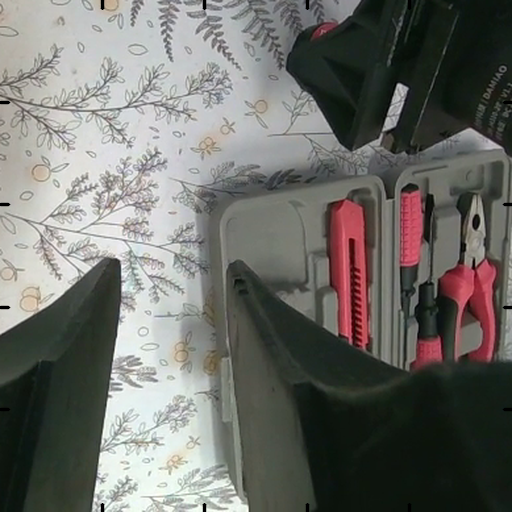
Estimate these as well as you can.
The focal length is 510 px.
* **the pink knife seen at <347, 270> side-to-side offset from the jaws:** Right: 11.2 cm.
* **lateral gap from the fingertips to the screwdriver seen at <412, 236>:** Right: 15.9 cm.
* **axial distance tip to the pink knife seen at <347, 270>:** 9.8 cm.
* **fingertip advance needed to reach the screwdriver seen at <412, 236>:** 12.0 cm.
